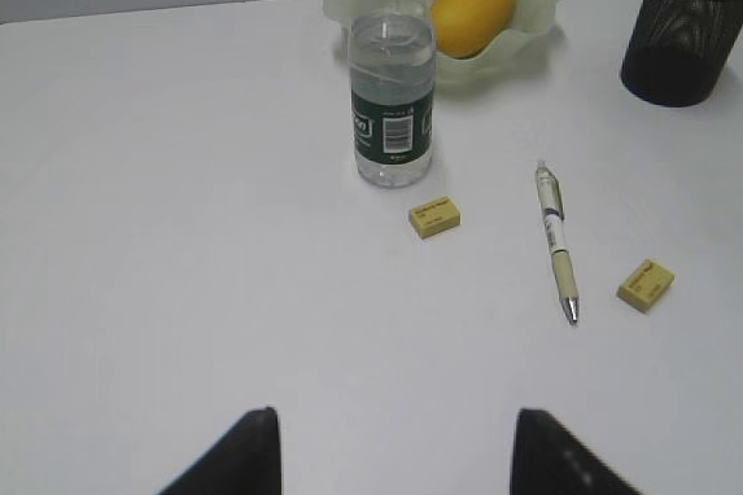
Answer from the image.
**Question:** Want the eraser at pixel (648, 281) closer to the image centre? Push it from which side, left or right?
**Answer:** Right.

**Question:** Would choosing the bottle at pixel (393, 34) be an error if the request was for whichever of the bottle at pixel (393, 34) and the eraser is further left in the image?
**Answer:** No.

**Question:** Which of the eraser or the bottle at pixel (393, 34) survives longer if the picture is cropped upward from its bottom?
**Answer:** The bottle.

